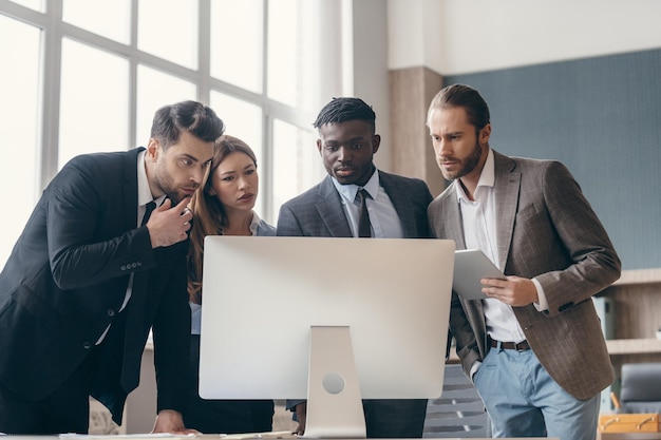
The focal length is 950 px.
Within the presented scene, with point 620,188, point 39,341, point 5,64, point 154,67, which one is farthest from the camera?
point 620,188

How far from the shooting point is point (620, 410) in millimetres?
5281

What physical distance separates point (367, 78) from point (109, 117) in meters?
2.36

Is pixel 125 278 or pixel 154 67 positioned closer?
pixel 125 278

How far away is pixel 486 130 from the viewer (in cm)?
273

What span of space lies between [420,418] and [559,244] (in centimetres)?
62

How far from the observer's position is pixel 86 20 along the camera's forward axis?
171 inches

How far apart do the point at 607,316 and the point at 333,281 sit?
398cm

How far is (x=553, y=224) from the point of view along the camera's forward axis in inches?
103

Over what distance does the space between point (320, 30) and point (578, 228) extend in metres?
3.78

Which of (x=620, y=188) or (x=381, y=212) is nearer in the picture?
(x=381, y=212)

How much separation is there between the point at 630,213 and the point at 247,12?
2.68 m

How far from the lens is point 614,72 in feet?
20.1

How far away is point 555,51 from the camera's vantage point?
6.36 m

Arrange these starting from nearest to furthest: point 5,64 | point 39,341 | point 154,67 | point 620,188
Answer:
point 39,341 → point 5,64 → point 154,67 → point 620,188

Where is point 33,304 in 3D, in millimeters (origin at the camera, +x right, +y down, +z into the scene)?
(-746, 212, 2381)

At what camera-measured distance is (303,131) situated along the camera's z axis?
602 centimetres

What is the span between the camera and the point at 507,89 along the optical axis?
6.43 metres

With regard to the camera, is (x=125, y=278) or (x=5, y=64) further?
(x=5, y=64)

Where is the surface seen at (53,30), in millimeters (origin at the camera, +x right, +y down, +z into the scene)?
(-1202, -824, 4113)

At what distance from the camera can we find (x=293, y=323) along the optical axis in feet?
6.84

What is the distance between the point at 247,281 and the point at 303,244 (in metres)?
0.15

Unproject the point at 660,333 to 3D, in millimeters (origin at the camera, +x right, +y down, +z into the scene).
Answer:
(1939, 670, 5574)
